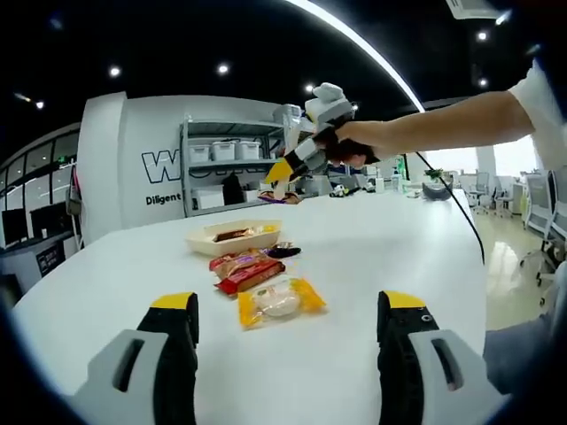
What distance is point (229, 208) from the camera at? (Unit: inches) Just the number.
89.1
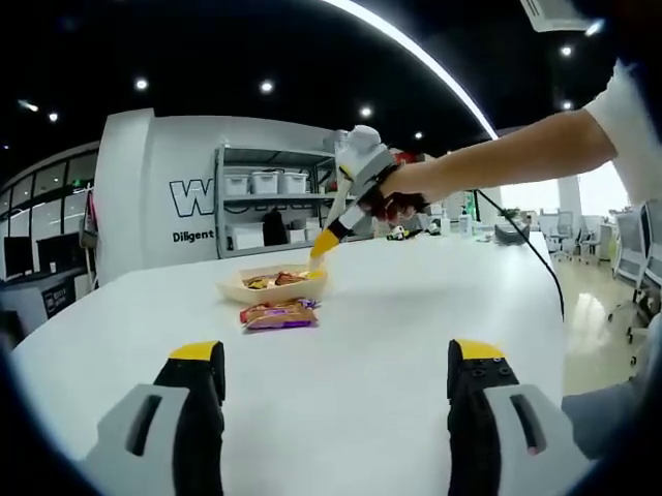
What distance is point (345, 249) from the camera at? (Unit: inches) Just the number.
40.2
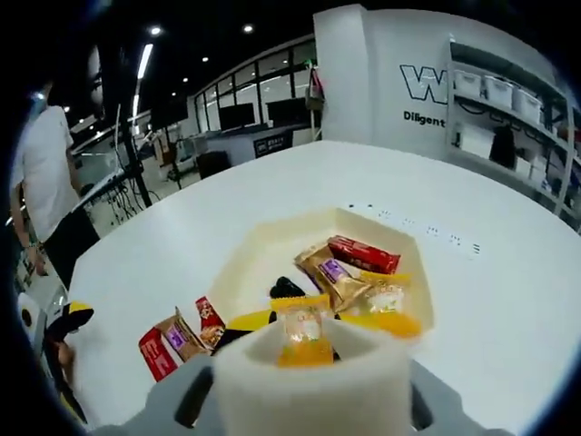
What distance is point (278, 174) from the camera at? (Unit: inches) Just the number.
20.0
